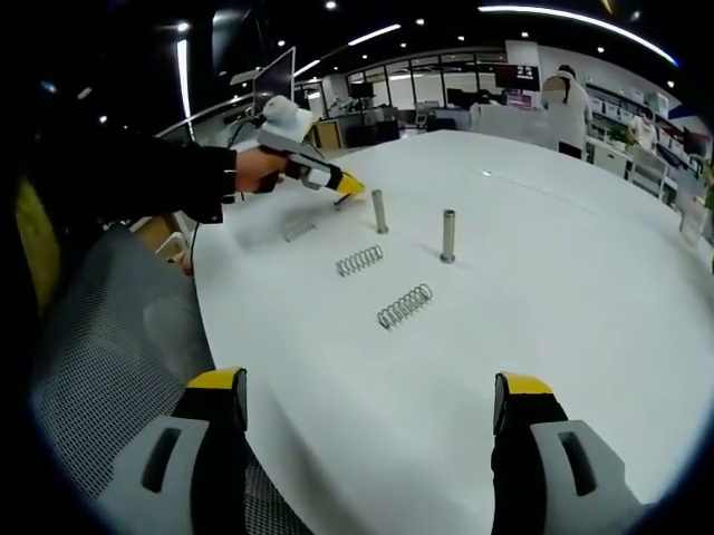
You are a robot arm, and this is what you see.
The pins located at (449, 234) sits 222mm from the camera.
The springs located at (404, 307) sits 210mm from the camera.
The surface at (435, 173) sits 472mm from the camera.
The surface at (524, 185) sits 384mm from the camera.
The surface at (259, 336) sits 210mm from the camera.
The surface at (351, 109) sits 4147mm from the camera.
